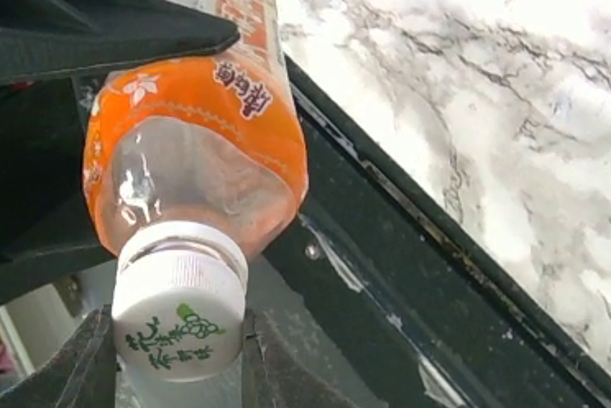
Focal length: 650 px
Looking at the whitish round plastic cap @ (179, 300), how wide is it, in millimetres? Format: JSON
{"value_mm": 28}
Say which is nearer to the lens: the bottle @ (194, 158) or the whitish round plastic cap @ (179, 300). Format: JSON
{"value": "whitish round plastic cap"}
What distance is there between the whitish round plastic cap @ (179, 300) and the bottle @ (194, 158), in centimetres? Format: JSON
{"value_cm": 4.6}
